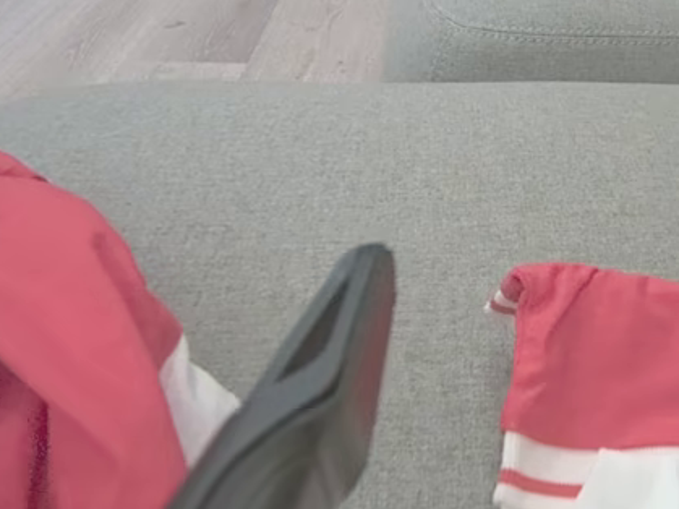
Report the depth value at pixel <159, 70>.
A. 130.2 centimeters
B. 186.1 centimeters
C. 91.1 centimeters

A

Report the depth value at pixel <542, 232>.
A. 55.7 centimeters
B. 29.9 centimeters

B

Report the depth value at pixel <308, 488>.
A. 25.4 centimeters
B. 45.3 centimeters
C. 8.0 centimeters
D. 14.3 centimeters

C

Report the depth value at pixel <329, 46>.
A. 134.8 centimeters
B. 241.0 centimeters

A

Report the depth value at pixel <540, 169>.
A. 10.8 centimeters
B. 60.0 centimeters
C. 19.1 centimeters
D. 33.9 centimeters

D

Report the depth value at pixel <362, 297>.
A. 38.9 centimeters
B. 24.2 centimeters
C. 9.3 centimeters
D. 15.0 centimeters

C

